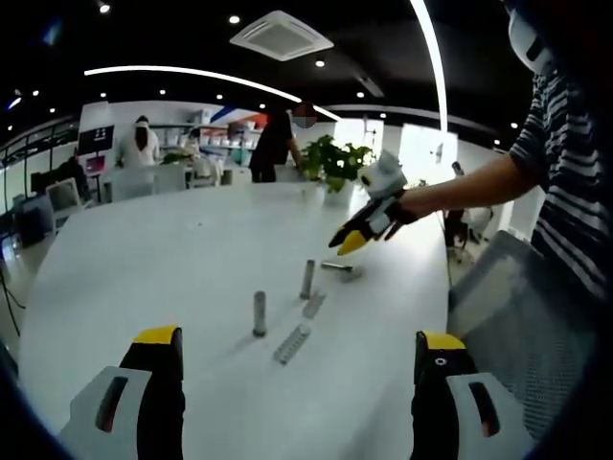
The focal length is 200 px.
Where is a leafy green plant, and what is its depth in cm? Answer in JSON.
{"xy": [332, 163], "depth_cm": 89.6}
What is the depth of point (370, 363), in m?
0.181
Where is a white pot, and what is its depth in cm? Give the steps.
Position in the image: (335, 198)
Opposite edges: (325, 192), (351, 194)
Size in pixels = √((351 - 325)² + (194 - 192)²) = 26 px
Real size ≈ 12.3 cm
Depth = focal length · real size / size in pixels = 200 · 12.3 / 26 = 94.6 cm
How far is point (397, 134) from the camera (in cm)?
424.2
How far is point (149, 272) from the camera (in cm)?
27.1
